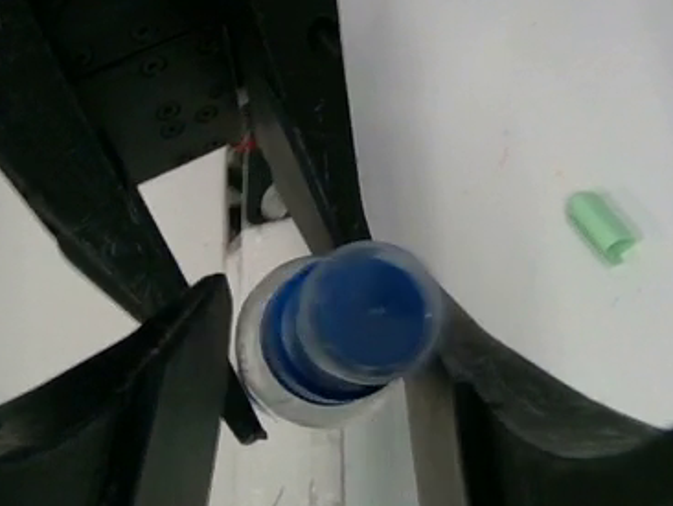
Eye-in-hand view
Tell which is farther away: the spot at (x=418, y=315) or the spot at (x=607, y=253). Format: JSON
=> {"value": "spot at (x=607, y=253)"}
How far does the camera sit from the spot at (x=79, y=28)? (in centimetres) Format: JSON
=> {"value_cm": 14.7}
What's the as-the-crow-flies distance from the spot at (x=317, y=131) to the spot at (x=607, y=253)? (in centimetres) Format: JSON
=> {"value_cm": 29.3}
